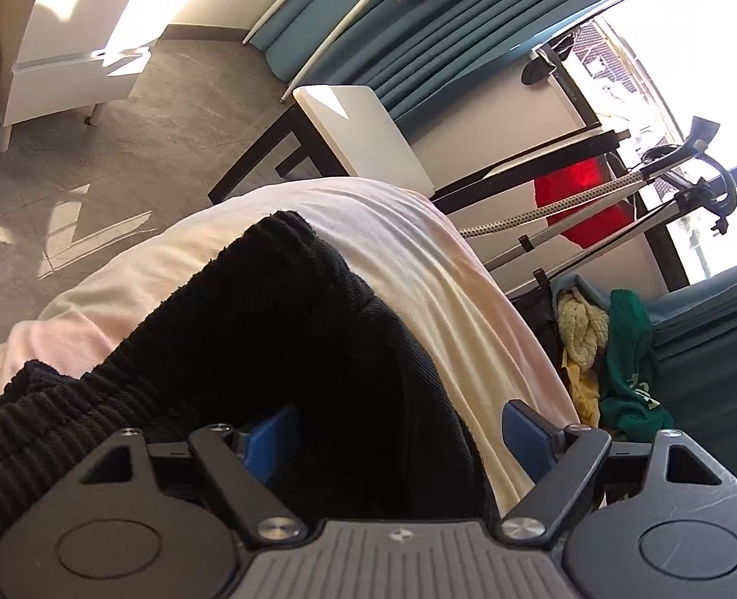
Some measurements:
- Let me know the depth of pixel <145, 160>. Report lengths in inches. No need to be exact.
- Pixel <145, 160> sits about 42 in away.
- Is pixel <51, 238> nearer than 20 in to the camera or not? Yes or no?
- no
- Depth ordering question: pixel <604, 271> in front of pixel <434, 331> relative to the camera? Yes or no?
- no
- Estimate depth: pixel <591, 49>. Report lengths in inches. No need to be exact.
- 51 in, roughly.
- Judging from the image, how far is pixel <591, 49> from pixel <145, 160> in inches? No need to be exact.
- They're about 66 in apart.
